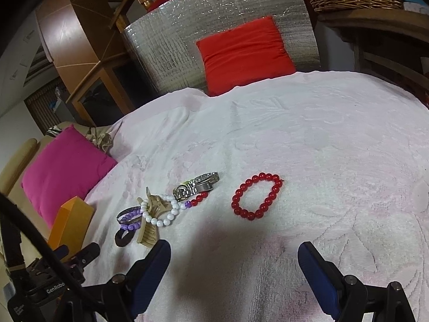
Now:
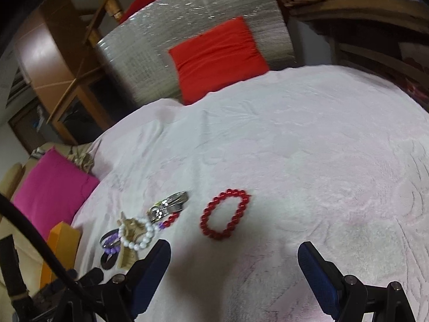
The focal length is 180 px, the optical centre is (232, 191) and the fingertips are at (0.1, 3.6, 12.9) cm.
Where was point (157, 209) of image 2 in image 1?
[184, 188]
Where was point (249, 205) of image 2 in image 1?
[282, 189]
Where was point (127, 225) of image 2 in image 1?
[151, 200]
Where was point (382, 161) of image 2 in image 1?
[402, 163]
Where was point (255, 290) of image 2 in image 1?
[287, 270]
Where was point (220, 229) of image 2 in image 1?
[253, 209]
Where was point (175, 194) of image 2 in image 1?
[205, 175]
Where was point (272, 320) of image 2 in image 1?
[302, 300]
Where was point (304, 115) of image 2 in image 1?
[333, 114]
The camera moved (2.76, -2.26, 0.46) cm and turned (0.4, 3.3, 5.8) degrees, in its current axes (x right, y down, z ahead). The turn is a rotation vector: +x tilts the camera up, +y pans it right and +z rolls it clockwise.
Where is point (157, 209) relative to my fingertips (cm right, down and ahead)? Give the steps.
Match in image 1: (184, 188)
Lens distortion: too large to triangulate
Estimated depth ≈ 26.1 cm
Right of the camera ≈ -11.6 cm
Down from the camera ≈ 2.8 cm
Offset = (right, down, depth) - fingertips = (-11.6, 2.8, 26.1) - (0.1, 3.6, 12.9) = (-11.7, -0.8, 13.2) cm
Would the fingertips close on that exact spot? no
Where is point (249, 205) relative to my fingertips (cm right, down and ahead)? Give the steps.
Match in image 1: (282, 189)
Lens distortion: small
Corrected for the turn = (282, 189) rotated by (-0.4, -3.3, -5.8) degrees = (271, 186)
Shift in x = 271 - 249 = 22 px
Pixels from centre = 271 - 232 = 39 px
Depth = (focal length * move right - pixels from centre * move ahead) / shift = (180 * 2.76 - 39 * 0.46) / 22 = (496.8 - 17.94) / 22 = 478.86 / 22 = 21.8 cm
Right of the camera = (x - centre x) * depth / focal length = (249 - 232) * 21.8 / 180 = 2.1 cm
Down from the camera = (y - centre y) * depth / focal length = (205 - 191) * 21.8 / 180 = 1.7 cm
Offset = (right, down, depth) - fingertips = (2.1, 1.7, 21.8) - (0.1, 3.6, 12.9) = (2.0, -1.9, 8.9) cm
Would the fingertips close on that exact spot? no
